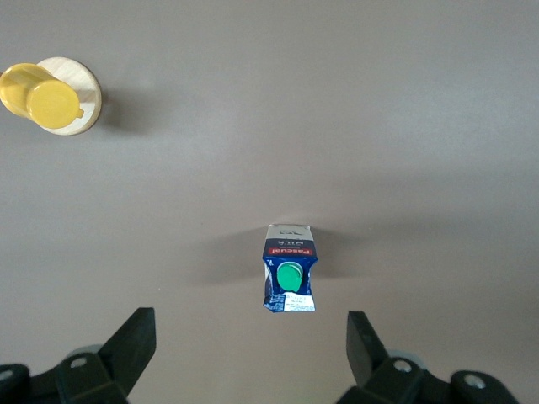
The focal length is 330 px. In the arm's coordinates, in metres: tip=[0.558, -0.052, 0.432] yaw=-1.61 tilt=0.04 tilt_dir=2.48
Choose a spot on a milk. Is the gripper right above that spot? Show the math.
Milk: pixel (290, 268)
Going straight down, the gripper lands at: (271, 211)
Gap right in the image ≈ 0.028 m
Gap up in the image ≈ -0.044 m
Image right, in the arm's axes = (cos(yaw), sin(yaw)) = (cos(-1.61), sin(-1.61)) = (-0.039, -0.999)
Image up, in the arm's axes = (-sin(yaw), cos(yaw)) = (0.999, -0.039)
Move = gap right × image right + gap up × image up = 0.028 × (-0.039, -0.999) + (-0.044) × (0.999, -0.039) = (-0.045, -0.026) m
New position = tip + move = (0.558, -0.052) + (-0.045, -0.026) = (0.513, -0.078) m
Length of the move = √((-0.045)² + (-0.026)²) = 0.052 m
Lined up (within 0.02 m)? 0.052 ≥ 0.02, so no
